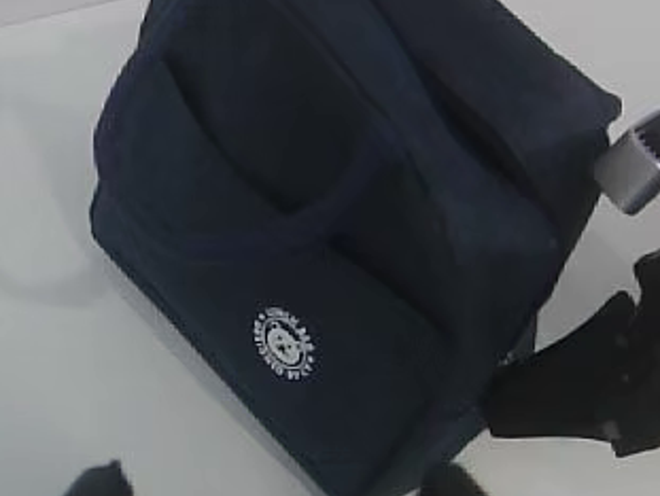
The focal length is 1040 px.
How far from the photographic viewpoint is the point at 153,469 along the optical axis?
460 mm

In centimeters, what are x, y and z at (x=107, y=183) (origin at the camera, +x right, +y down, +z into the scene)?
(-10.1, -2.9, 46.7)

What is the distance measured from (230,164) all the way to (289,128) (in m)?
0.038

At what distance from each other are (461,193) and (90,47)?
1.196 feet

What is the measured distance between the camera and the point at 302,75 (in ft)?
1.214

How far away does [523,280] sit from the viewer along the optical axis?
36.8 centimetres

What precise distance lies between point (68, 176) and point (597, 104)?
0.296 meters

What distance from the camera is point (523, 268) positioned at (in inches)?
14.38

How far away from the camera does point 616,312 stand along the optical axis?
39.1 cm

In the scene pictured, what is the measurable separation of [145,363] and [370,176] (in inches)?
7.32

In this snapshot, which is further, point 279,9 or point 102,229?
point 102,229

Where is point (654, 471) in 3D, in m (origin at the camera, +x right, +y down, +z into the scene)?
(0.157, 0.109, 0.521)

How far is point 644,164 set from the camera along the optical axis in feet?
1.202

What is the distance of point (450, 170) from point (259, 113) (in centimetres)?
7.8

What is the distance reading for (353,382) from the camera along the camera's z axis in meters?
0.410

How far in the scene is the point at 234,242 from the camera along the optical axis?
419 mm

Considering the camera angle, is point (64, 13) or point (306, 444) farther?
point (64, 13)

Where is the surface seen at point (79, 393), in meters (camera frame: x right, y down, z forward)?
(-0.117, 0.068, 0.478)

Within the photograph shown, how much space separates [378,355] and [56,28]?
0.365 metres

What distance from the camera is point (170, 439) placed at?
0.472 m

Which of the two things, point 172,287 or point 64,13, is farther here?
point 64,13
